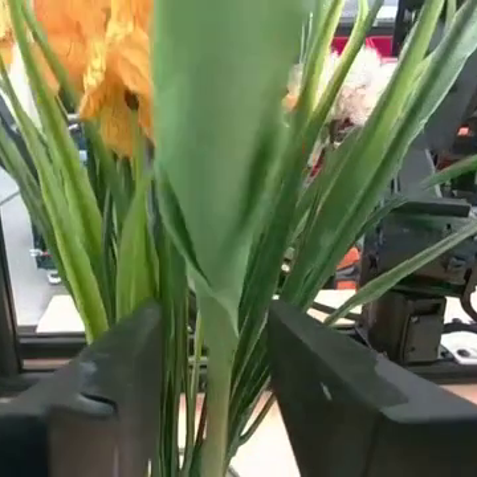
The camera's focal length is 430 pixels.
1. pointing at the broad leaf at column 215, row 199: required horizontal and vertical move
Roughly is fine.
left by 3 millimeters, up by 32 millimeters
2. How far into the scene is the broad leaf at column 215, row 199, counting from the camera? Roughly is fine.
90 millimeters
